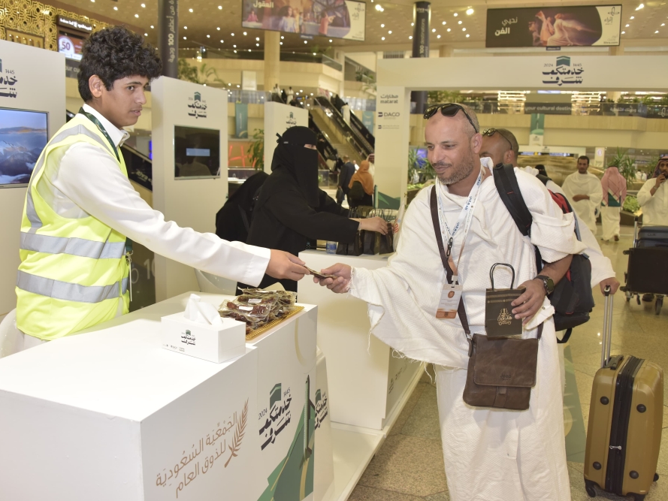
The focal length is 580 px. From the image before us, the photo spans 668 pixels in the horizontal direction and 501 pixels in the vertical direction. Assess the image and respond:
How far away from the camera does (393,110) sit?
328 inches

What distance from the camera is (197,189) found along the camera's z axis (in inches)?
236

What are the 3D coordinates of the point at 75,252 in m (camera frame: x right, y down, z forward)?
(-0.79, 0.01, 1.75)

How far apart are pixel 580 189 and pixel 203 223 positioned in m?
7.61

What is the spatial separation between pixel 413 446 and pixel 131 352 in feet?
7.40

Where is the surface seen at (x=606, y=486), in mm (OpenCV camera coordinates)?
(1359, 1176, 2898)

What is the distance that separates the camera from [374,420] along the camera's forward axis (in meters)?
3.40

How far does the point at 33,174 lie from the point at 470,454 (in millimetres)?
1809

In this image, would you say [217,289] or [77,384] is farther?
[217,289]

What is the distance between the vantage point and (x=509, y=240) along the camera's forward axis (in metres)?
2.12

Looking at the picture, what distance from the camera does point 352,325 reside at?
3371mm

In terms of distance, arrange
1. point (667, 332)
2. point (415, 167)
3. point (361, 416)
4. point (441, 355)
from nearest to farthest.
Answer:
point (441, 355) < point (361, 416) < point (667, 332) < point (415, 167)

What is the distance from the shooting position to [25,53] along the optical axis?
3.85 meters

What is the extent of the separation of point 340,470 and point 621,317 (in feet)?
15.8

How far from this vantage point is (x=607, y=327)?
10.0ft

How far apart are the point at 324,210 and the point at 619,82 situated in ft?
17.5

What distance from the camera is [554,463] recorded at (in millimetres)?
2156

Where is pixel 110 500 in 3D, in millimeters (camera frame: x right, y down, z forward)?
(-478, 536, 1232)

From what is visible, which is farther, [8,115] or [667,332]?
[667,332]

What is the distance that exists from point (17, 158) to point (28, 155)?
81 millimetres

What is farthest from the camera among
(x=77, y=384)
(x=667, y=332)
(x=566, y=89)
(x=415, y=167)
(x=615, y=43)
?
(x=415, y=167)

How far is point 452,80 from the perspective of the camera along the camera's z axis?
7796mm

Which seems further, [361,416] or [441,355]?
[361,416]
